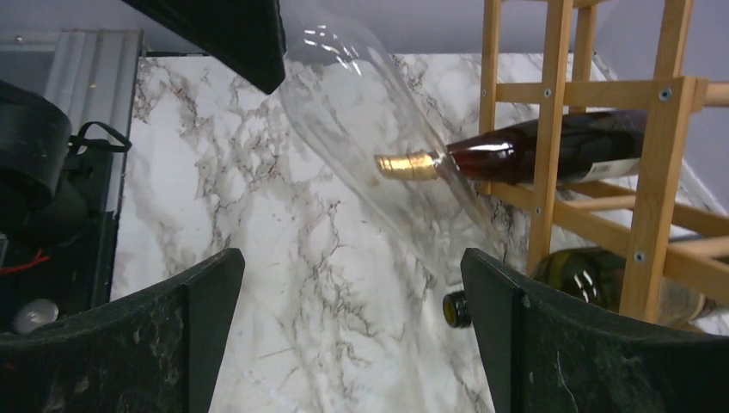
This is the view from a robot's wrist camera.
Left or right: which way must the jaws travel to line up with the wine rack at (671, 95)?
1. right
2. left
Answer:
1
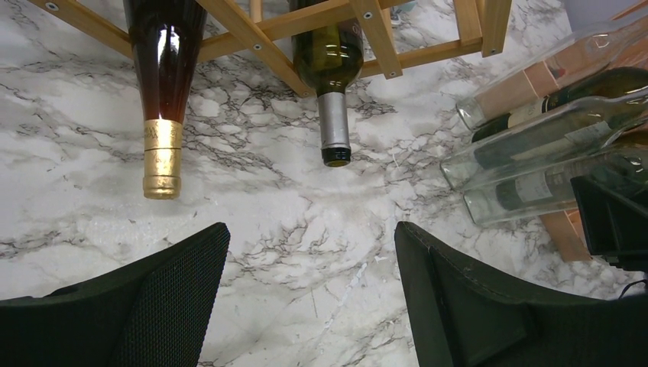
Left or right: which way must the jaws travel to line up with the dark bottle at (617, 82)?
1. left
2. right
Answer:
2
